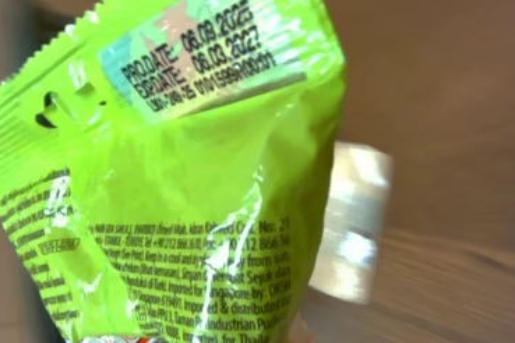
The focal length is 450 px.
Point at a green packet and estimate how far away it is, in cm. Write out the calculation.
Position in the image: (145, 149)
Opposite edges: (86, 14), (304, 290)
Apparent size = sqrt((304 - 86)^2 + (290 - 14)^2) = 352 px
Real size ≈ 6.1 cm
Distance = focal length * real size / apparent size = 450 * 6.1 / 352 = 7.8 cm
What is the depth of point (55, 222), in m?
0.10
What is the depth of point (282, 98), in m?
0.07
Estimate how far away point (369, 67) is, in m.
0.38
